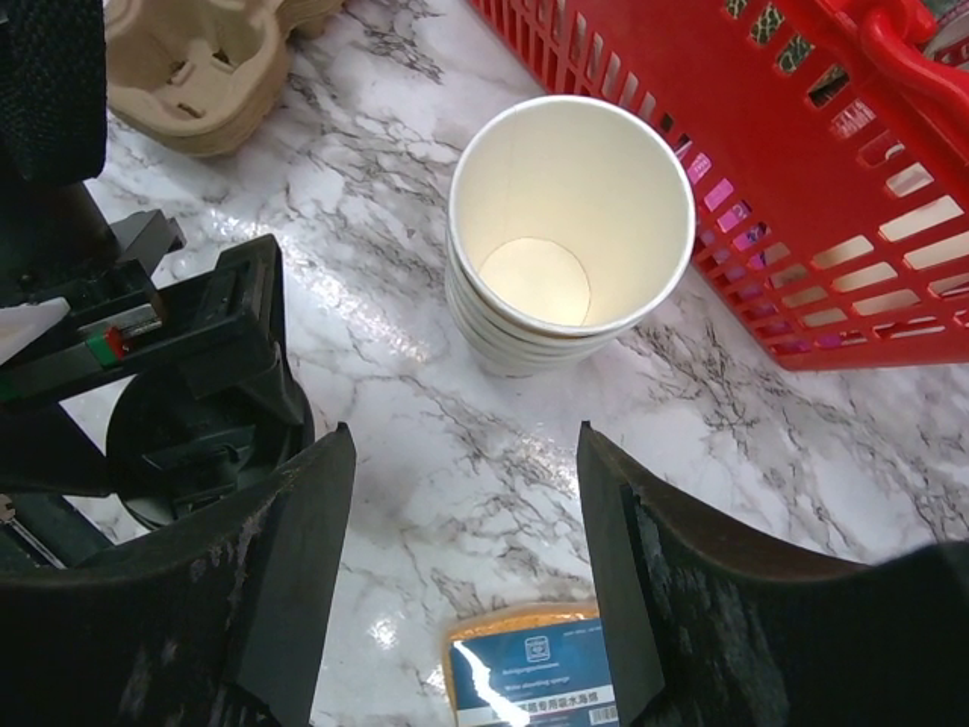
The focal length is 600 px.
The brown pulp cup carrier left of the gripper? Write 1 for yes and 0 for no.
=> 1
If we only count the gripper's forward direction, how far is the brown pulp cup carrier from the fingertips? Roughly is fine.
=> That'd be 33 cm.
